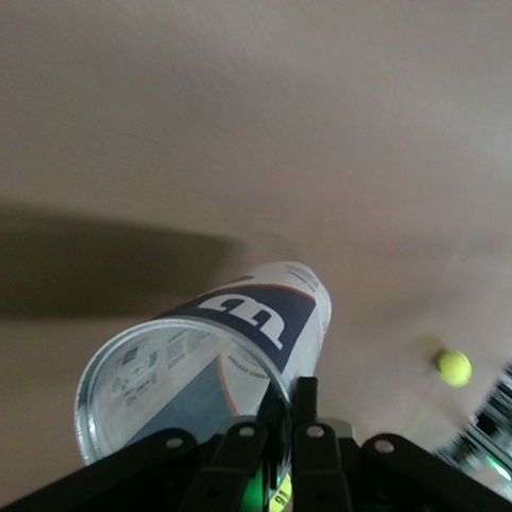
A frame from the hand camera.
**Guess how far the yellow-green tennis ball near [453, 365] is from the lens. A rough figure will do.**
0.81 metres

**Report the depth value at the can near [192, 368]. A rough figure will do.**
0.21 metres

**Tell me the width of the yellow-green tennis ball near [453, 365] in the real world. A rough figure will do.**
0.06 metres

